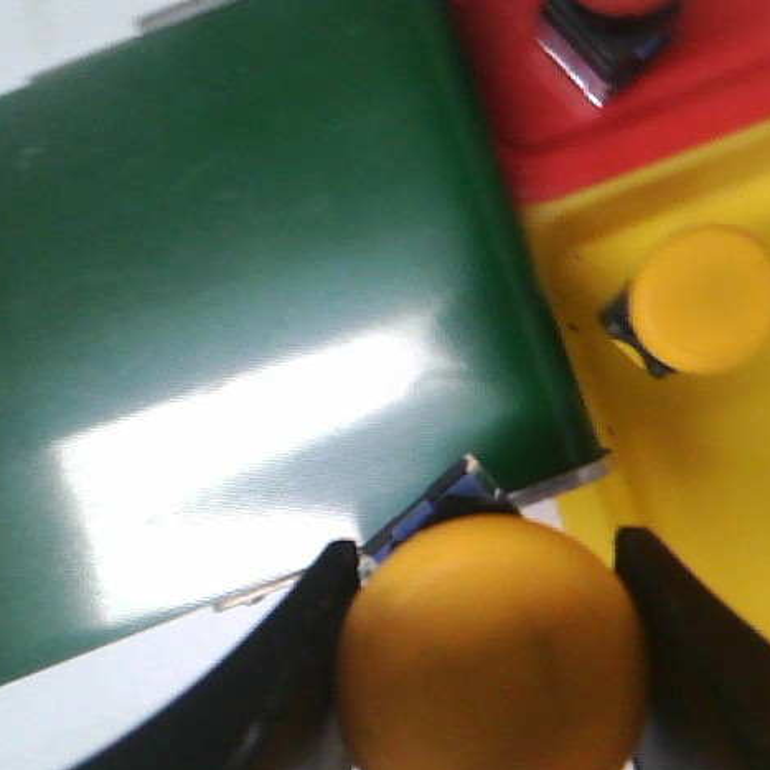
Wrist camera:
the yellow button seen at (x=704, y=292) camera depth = 19.3 cm
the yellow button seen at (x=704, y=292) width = 3.6 cm
